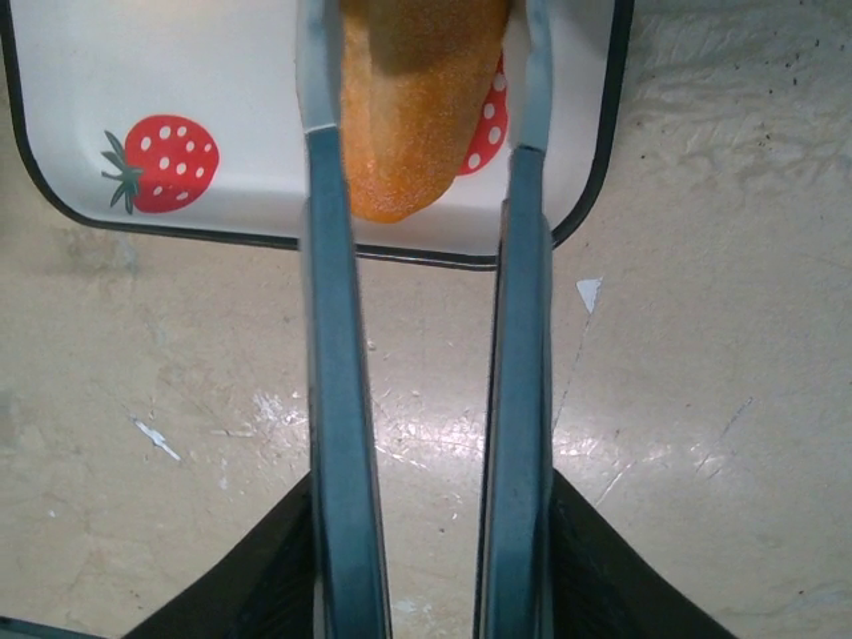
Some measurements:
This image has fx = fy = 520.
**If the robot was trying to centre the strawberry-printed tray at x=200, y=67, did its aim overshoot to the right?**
Yes

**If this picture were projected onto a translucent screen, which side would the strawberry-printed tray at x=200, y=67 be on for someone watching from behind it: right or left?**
Right

